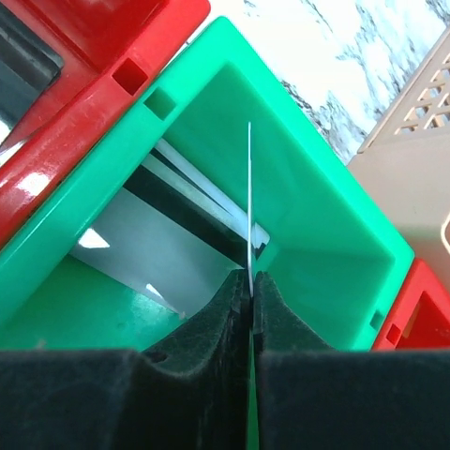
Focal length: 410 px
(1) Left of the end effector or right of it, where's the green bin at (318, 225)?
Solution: Right
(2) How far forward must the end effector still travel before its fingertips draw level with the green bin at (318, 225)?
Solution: 3.4 centimetres
